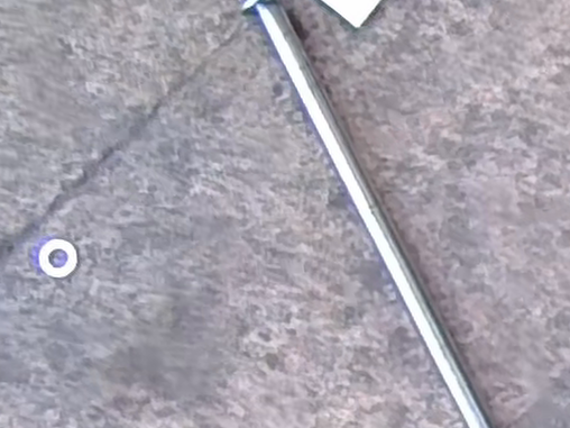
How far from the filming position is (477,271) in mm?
388

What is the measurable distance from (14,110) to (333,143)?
5.39 inches

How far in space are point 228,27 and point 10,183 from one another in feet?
0.37

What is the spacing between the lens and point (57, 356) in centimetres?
38.7

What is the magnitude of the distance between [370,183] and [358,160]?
0.01m

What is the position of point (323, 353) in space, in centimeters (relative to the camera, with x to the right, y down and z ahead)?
(1.7, 5.9, 38.5)

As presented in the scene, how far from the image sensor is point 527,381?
38.7 centimetres

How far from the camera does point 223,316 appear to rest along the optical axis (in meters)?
0.39

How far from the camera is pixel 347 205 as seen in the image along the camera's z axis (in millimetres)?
385

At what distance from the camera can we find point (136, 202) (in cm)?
38.7

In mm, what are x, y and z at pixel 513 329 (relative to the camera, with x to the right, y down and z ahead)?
(98, 50, 388)

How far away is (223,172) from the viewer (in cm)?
38.9

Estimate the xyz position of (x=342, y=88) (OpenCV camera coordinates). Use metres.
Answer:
(0.025, -0.053, 0.387)

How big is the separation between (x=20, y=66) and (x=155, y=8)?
6.3cm

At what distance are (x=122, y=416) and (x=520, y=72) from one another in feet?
0.73

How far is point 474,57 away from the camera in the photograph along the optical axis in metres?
0.39

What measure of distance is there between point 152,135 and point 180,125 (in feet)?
0.04

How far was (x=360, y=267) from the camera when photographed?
38.6 cm
